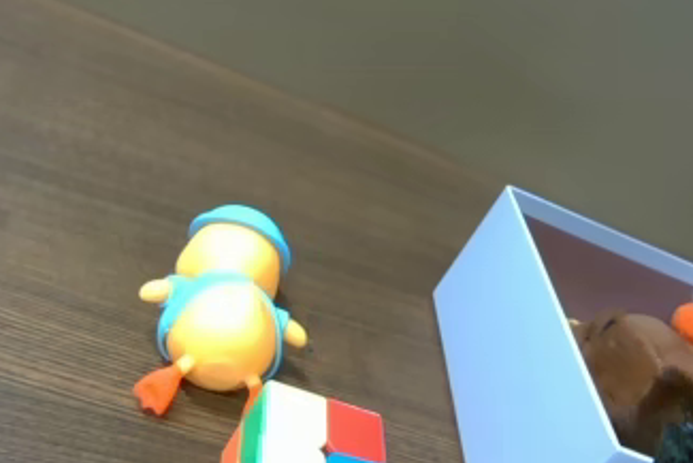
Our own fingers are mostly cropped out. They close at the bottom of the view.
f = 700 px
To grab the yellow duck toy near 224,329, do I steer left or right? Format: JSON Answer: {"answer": "left"}
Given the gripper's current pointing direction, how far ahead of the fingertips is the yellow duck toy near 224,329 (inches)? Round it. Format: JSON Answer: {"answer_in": 7}
